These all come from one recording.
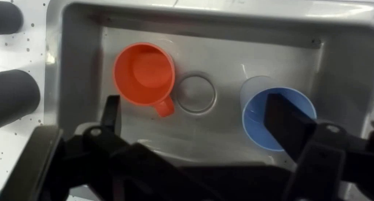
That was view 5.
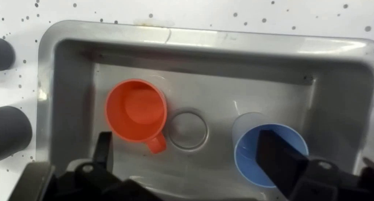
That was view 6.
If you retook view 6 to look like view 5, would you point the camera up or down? down
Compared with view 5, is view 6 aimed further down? no
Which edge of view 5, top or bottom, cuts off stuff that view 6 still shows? top
